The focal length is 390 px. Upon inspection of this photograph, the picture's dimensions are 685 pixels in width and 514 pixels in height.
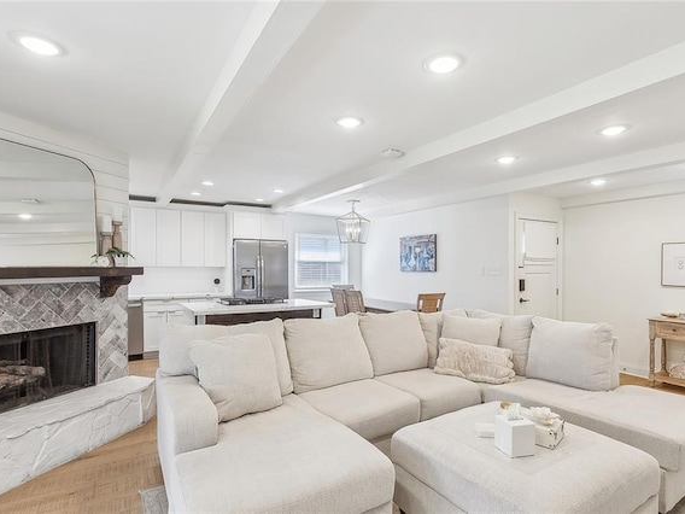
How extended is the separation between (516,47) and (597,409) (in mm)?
2105

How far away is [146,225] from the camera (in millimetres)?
6078

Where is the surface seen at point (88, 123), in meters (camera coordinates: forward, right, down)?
(3.06, -1.91, -1.00)

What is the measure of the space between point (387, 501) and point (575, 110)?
2340 mm

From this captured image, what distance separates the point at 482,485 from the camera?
62.8 inches

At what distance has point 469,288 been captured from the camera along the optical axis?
5.55m

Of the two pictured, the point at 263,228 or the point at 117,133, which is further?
the point at 263,228

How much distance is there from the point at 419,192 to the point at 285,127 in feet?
9.89

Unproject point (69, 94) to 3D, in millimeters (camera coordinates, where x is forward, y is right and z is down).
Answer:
(2565, -1715, -1021)

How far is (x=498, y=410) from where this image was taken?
7.20 feet

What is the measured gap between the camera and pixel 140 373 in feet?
16.0

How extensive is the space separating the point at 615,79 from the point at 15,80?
3.40m

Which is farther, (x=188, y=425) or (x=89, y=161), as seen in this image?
(x=89, y=161)

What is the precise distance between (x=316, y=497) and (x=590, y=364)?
2155 mm

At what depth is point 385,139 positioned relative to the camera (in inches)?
129

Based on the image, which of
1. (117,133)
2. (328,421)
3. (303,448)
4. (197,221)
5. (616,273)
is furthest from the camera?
(197,221)

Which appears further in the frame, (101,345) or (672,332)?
(672,332)

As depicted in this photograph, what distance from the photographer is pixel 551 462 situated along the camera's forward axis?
65.7 inches

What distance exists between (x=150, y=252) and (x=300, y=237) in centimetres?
255

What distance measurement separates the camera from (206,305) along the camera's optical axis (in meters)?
4.76

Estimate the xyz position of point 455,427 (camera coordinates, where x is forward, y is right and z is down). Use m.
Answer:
(2.05, 0.60, 0.90)

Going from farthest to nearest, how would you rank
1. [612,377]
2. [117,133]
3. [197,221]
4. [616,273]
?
[197,221] > [616,273] > [117,133] > [612,377]

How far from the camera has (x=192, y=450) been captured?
1833 millimetres
